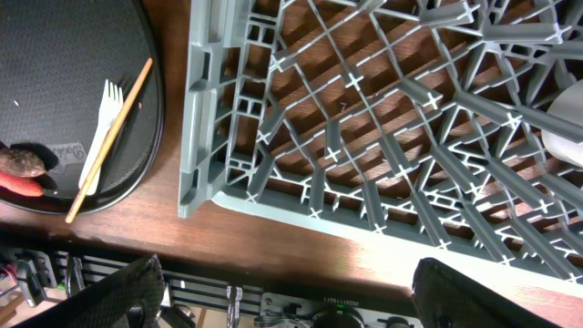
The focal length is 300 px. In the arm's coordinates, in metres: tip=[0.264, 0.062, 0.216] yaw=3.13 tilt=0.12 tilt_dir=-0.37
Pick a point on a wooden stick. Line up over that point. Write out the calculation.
Wooden stick: pixel (116, 127)
Going straight down, the gripper lands at: (316, 115)
Gap right in the image: about -0.218 m
Gap up in the image: about -0.017 m
Image right, in the arm's axes = (cos(yaw), sin(yaw)) = (cos(3.13), sin(3.13)) = (-1.000, 0.012)
Image up, in the arm's axes = (-sin(yaw), cos(yaw)) = (-0.012, -1.000)
Move = gap right * image right + gap up * image up = -0.218 * (-1.000, 0.012) + (-0.017) * (-0.012, -1.000) = (0.218, 0.014) m
Target = tip + move = (0.264, 0.062) + (0.218, 0.014) = (0.482, 0.076) m
Distance to move = sqrt(0.218^2 + 0.014^2) = 0.218 m
Lined up before moving (within 0.02 m)? 0.218 >= 0.02, so no
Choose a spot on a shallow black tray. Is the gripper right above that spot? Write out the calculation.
Shallow black tray: pixel (76, 44)
Going straight down, the gripper lands at: (316, 115)
Gap right in the image: about -0.252 m
Gap up in the image: about 0.068 m
Image right, in the arm's axes = (cos(yaw), sin(yaw)) = (cos(3.13), sin(3.13)) = (-1.000, 0.012)
Image up, in the arm's axes = (-sin(yaw), cos(yaw)) = (-0.012, -1.000)
Move = gap right * image right + gap up * image up = -0.252 * (-1.000, 0.012) + 0.068 * (-0.012, -1.000) = (0.251, -0.071) m
Target = tip + move = (0.264, 0.062) + (0.251, -0.071) = (0.515, -0.009) m
Distance to move = sqrt(0.251^2 + (-0.071)^2) = 0.261 m
Lined up (within 0.02 m)? 0.261 >= 0.02, so no
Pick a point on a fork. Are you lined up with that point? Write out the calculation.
Fork: pixel (112, 99)
Going straight down, the gripper lands at: (316, 115)
Gap right in the image: about -0.223 m
Gap up in the image: about 0.011 m
Image right, in the arm's axes = (cos(yaw), sin(yaw)) = (cos(3.13), sin(3.13)) = (-1.000, 0.012)
Image up, in the arm's axes = (-sin(yaw), cos(yaw)) = (-0.012, -1.000)
Move = gap right * image right + gap up * image up = -0.223 * (-1.000, 0.012) + 0.011 * (-0.012, -1.000) = (0.223, -0.014) m
Target = tip + move = (0.264, 0.062) + (0.223, -0.014) = (0.487, 0.048) m
Distance to move = sqrt(0.223^2 + (-0.014)^2) = 0.223 m
Lined up (within 0.02 m)? 0.223 >= 0.02, so no
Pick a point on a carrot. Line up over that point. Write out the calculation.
Carrot: pixel (23, 186)
Going straight down, the gripper lands at: (316, 115)
Gap right in the image: about -0.361 m
Gap up in the image: about -0.096 m
Image right, in the arm's axes = (cos(yaw), sin(yaw)) = (cos(3.13), sin(3.13)) = (-1.000, 0.012)
Image up, in the arm's axes = (-sin(yaw), cos(yaw)) = (-0.012, -1.000)
Move = gap right * image right + gap up * image up = -0.361 * (-1.000, 0.012) + (-0.096) * (-0.012, -1.000) = (0.362, 0.092) m
Target = tip + move = (0.264, 0.062) + (0.362, 0.092) = (0.626, 0.154) m
Distance to move = sqrt(0.362^2 + 0.092^2) = 0.374 m
Lined up before moving (within 0.02 m)? 0.374 >= 0.02, so no
